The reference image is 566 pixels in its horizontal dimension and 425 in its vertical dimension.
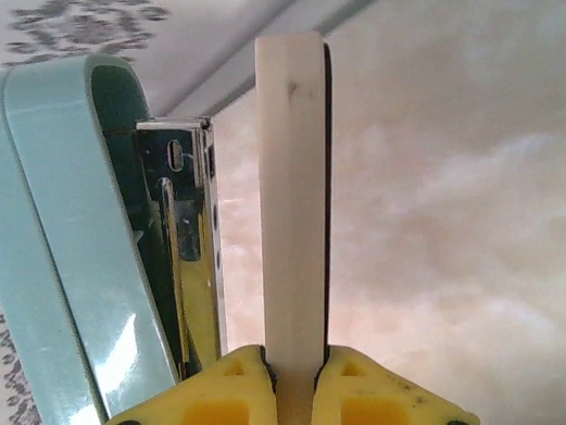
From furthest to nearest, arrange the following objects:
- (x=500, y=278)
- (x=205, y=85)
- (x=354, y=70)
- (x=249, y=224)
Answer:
(x=205, y=85) → (x=249, y=224) → (x=354, y=70) → (x=500, y=278)

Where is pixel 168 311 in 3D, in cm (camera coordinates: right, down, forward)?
(-2.4, 2.1, 8.9)

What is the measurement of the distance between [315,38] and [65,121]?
4.6 centimetres

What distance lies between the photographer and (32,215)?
3.10 inches

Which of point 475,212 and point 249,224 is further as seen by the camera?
point 249,224

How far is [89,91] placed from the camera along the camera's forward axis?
0.253 ft

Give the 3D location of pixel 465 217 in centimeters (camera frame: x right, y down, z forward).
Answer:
(6.2, 0.2, 14.4)

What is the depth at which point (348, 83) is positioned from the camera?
181mm

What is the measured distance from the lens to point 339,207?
191 mm

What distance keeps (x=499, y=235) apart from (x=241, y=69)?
0.175 metres

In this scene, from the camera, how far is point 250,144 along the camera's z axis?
0.800 ft

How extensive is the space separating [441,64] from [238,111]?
0.433ft

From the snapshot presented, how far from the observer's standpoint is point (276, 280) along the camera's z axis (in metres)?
0.076

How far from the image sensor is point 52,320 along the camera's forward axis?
8.4 centimetres

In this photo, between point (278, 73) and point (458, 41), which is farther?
point (458, 41)

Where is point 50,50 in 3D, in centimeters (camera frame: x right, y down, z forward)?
(-13.5, -9.4, 24.9)

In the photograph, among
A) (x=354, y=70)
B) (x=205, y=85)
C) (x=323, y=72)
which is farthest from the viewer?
(x=205, y=85)

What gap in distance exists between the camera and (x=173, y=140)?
0.274 ft

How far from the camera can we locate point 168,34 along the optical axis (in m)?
0.249

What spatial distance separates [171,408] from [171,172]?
0.139 ft

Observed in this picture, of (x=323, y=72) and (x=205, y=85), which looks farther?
(x=205, y=85)

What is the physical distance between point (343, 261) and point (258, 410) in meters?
0.130

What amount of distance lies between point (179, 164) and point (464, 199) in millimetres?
102
